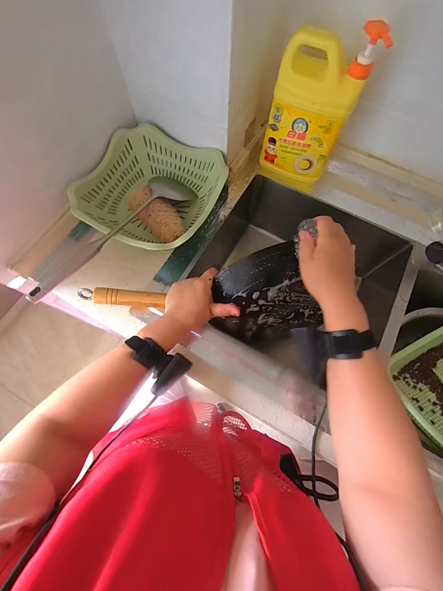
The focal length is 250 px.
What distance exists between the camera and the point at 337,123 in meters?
0.439

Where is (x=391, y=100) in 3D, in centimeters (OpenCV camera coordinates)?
(32.7, -37.3, 47.4)

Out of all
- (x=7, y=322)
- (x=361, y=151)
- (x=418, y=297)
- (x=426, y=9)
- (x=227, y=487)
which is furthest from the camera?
(x=7, y=322)

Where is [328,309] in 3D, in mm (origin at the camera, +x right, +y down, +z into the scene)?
(141, 18, 327)

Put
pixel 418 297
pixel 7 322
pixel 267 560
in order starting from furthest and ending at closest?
pixel 7 322 > pixel 418 297 > pixel 267 560

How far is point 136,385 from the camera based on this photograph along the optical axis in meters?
0.366

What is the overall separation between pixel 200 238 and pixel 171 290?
14.8cm

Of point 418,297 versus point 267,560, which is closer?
point 267,560

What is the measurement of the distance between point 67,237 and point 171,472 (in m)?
0.475

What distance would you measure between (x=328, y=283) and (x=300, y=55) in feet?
1.220

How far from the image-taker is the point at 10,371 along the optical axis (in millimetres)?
1316

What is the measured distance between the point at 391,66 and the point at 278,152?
22.5 centimetres

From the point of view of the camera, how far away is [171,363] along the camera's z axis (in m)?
0.384

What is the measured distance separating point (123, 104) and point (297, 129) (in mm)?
346

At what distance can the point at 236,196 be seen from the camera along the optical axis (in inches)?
23.14

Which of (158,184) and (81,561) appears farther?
(158,184)

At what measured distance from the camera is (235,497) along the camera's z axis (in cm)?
28.1

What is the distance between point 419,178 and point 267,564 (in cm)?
70.4

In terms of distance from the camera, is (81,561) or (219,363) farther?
(219,363)

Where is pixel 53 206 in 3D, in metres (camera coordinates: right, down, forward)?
(-0.316, -0.166, 0.464)

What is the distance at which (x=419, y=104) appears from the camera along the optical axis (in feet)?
1.515

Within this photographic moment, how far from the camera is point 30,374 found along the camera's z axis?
1.239 meters

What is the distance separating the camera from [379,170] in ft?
1.888
